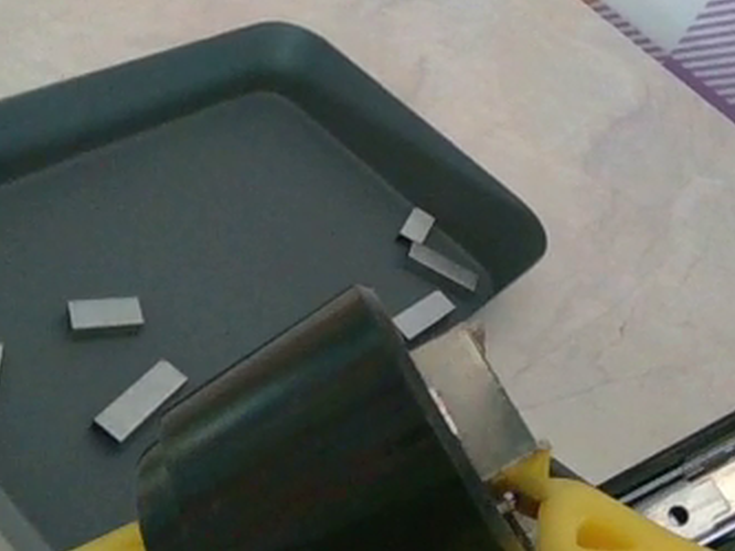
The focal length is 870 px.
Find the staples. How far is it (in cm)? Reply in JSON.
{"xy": [107, 318], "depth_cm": 31.9}
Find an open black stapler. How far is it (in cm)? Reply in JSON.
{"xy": [305, 521], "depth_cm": 6.6}
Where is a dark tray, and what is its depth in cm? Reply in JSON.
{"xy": [7, 133], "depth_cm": 34.4}
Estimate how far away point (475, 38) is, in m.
0.61
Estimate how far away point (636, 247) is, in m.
0.51
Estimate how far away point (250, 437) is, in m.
0.07
